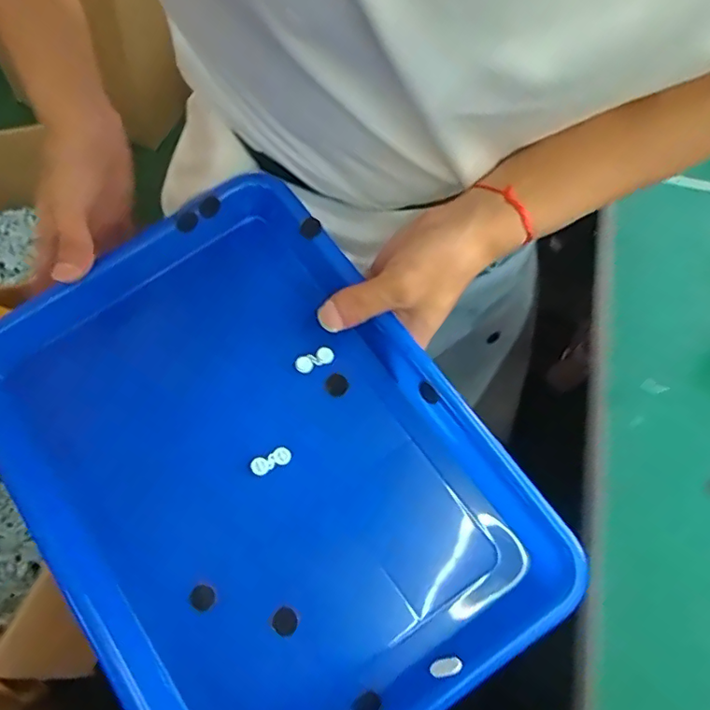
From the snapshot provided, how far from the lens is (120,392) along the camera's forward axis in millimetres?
333

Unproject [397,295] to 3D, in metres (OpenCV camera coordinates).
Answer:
(0.023, -0.034, 0.319)

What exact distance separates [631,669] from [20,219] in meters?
1.412

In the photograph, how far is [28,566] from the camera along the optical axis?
0.799m

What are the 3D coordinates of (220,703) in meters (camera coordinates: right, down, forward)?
(-0.075, 0.194, 0.269)

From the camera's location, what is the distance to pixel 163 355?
346 mm

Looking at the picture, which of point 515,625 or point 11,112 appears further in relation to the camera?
point 11,112

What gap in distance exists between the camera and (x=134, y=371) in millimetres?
339

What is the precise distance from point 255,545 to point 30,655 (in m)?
0.437

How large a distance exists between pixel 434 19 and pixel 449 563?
0.268 m

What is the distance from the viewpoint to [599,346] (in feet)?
1.495

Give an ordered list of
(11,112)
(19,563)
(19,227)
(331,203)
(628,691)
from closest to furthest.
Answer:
(331,203) → (628,691) → (19,563) → (19,227) → (11,112)

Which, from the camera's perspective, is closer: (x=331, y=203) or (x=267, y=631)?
(x=267, y=631)

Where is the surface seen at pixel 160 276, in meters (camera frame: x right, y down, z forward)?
(-0.137, -0.054, 0.357)

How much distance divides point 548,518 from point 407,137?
21.7cm

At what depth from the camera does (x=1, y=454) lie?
0.968 ft

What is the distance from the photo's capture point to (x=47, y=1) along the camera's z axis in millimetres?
289

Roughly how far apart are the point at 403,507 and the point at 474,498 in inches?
1.69

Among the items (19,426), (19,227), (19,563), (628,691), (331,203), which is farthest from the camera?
(19,227)

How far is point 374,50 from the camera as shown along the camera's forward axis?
8.37 inches

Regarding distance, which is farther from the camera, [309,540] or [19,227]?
[19,227]

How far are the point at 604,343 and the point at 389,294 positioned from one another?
0.225 metres

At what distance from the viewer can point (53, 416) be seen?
316 millimetres
